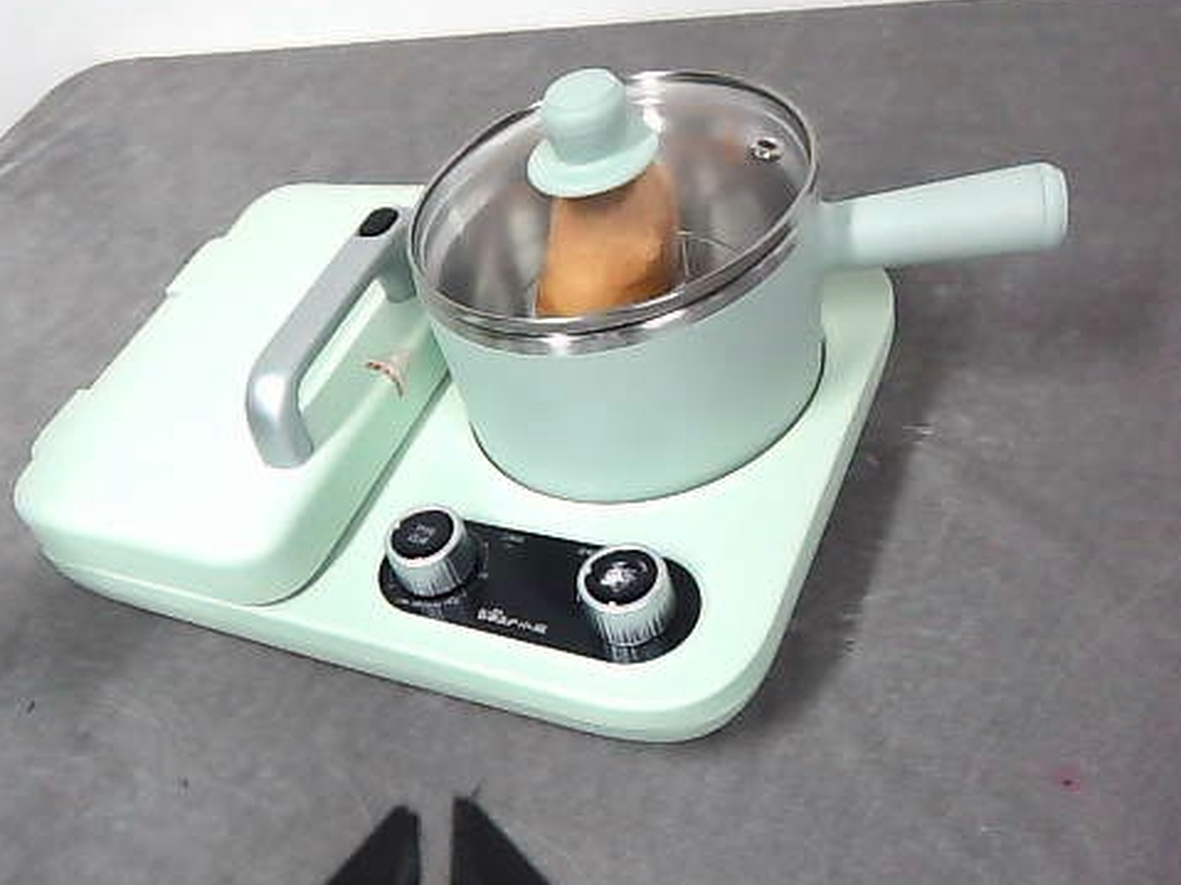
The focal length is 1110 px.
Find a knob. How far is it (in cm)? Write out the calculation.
Position in the image: (435, 553)
Opposite edges: (406, 514), (452, 587)
Size in pixels = sqrt((452 - 406)^2 + (587 - 514)^2) = 86 px
Physical size: about 3.6 cm
Distance from the camera = focal length * physical size / size in pixels = 1110 * 3.6 / 86 = 46.5 cm
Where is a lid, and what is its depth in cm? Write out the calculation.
Position in the image: (735, 146)
Opposite edges: (417, 210), (800, 210)
Size in pixels = 800 - 417 = 383 px
Physical size: about 15.2 cm
Distance from the camera = focal length * physical size / size in pixels = 1110 * 15.2 / 383 = 44.1 cm
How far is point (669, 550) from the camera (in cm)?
42.6
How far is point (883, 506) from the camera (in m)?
0.476
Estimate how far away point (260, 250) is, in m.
0.592
